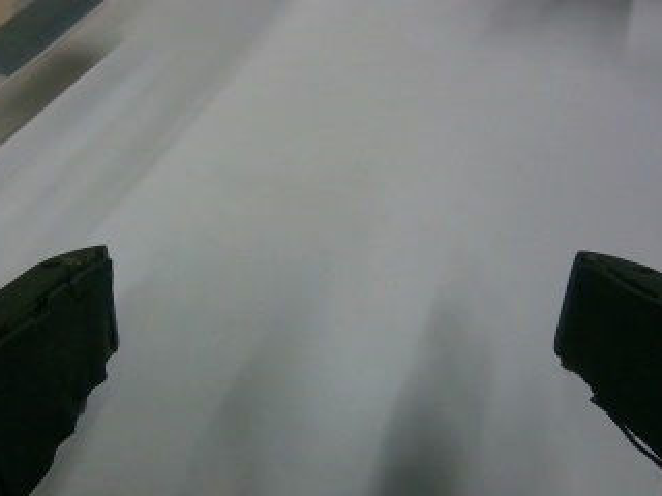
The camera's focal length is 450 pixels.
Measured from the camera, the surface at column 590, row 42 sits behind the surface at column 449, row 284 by 0.09 meters.
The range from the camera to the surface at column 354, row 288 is 0.15 meters.
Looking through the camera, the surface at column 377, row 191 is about 0.17 meters away.
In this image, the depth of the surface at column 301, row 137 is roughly 0.19 meters.
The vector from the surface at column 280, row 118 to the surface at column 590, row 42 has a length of 0.17 meters.
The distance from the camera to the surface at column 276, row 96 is 0.20 meters.
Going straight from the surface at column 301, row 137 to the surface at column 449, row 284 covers 0.09 meters.
